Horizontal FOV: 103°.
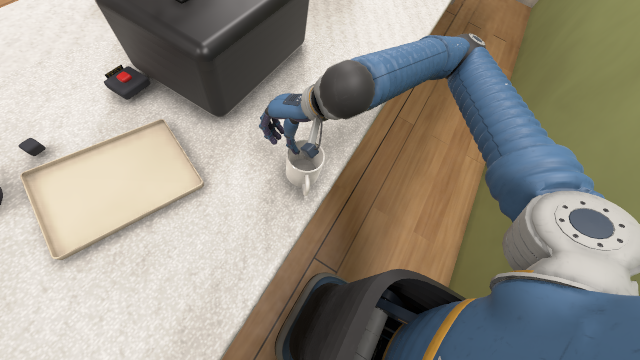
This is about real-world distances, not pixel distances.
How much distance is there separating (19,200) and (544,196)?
975 millimetres

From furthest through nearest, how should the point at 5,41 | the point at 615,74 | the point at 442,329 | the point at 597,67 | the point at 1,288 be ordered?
the point at 597,67
the point at 615,74
the point at 5,41
the point at 1,288
the point at 442,329

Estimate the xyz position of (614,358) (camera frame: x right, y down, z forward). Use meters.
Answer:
(0.251, 0.152, 0.217)

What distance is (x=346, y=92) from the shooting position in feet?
1.185

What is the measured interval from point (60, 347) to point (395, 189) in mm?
1510

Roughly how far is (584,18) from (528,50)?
63.2 cm

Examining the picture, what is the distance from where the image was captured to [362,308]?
466mm

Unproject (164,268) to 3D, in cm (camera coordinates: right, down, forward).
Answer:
(-32.1, 18.2, 52.6)

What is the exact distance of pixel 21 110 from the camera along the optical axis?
2.036 feet

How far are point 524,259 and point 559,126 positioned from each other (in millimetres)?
1356

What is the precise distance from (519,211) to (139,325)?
0.713 metres

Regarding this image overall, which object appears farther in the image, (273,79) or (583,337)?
(273,79)

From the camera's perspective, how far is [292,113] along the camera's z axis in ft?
1.531

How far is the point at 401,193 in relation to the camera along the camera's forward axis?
1607 mm

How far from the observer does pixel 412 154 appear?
1755 millimetres

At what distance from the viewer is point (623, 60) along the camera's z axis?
3.777 feet

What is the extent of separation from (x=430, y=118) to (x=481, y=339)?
6.023ft

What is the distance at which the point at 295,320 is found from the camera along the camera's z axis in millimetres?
1049

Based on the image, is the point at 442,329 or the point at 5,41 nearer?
the point at 442,329

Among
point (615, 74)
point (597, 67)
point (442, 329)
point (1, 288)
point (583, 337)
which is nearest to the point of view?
point (583, 337)

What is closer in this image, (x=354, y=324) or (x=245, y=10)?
(x=354, y=324)

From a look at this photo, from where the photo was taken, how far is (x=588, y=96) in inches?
48.41

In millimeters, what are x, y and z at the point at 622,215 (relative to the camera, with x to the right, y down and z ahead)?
(396, 46, 334)
